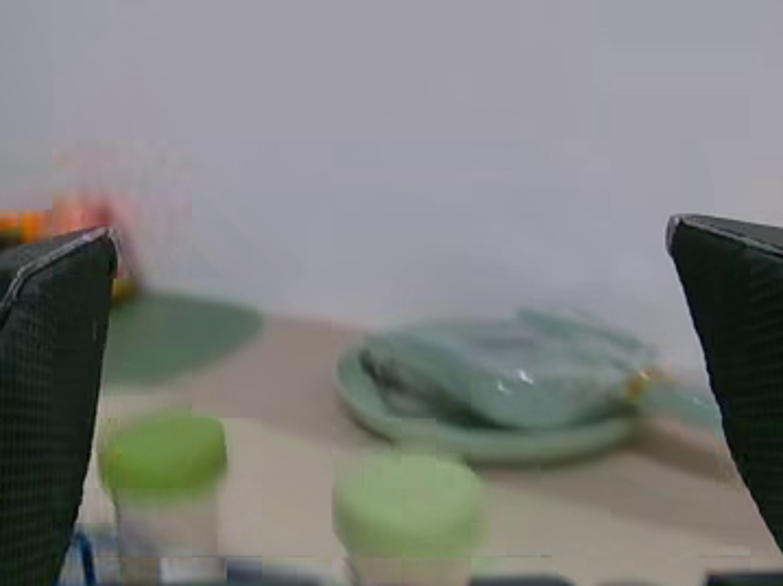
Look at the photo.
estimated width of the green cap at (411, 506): 3.3 centimetres
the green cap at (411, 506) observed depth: 19.3 centimetres
